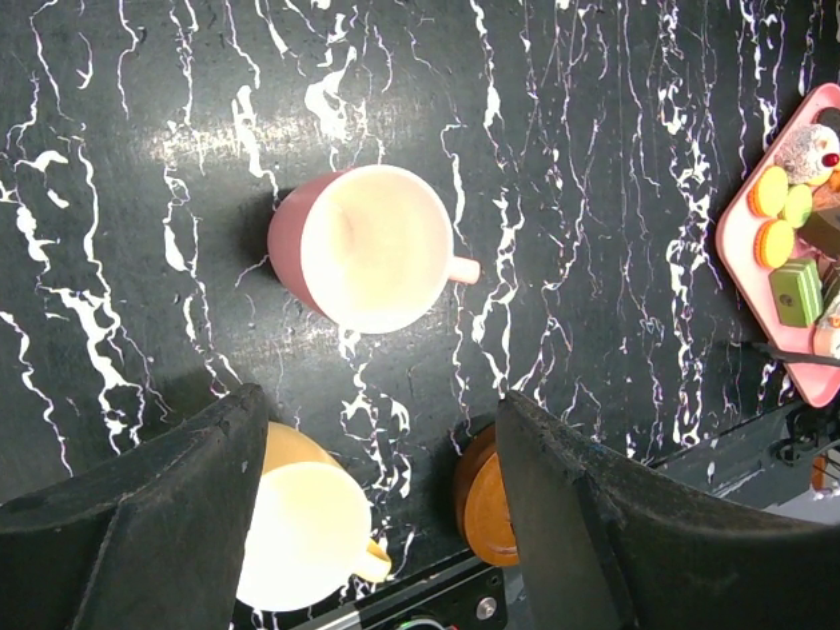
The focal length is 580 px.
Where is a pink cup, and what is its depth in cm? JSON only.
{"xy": [361, 230], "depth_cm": 32.8}
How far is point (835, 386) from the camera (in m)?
0.658
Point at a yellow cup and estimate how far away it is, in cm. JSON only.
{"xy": [309, 546], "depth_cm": 30.2}
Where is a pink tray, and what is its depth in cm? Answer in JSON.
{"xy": [816, 379], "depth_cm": 64.1}
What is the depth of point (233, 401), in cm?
12.7
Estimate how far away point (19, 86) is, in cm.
29.0
